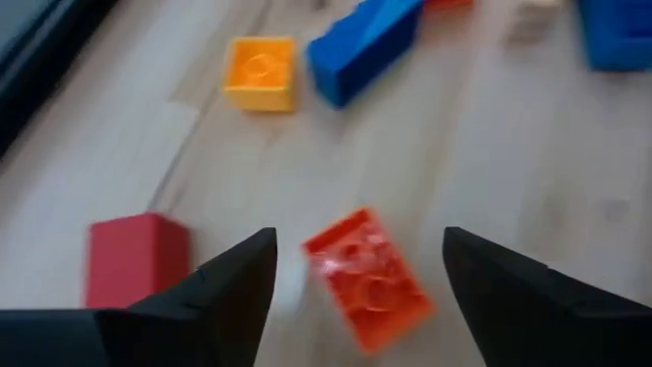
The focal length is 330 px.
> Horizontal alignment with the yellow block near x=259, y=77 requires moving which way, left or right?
left
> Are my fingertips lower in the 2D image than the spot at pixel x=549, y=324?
no
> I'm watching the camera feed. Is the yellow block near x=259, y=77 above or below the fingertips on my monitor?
above
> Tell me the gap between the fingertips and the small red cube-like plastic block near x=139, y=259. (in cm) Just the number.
8.9
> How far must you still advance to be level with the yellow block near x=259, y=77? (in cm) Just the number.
7.7
